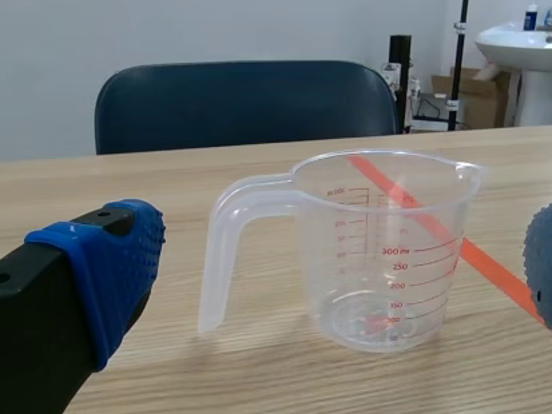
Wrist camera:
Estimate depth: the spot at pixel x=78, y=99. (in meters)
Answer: It's about 1.678 meters away.
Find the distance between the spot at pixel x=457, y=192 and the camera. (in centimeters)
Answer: Looks like 27.1 centimeters.
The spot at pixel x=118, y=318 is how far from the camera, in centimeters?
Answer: It's roughly 10.3 centimeters from the lens.
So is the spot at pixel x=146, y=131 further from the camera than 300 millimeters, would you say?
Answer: Yes
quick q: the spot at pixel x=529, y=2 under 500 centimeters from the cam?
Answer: Yes
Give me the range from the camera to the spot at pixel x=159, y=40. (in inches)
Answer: That's 68.6 inches.
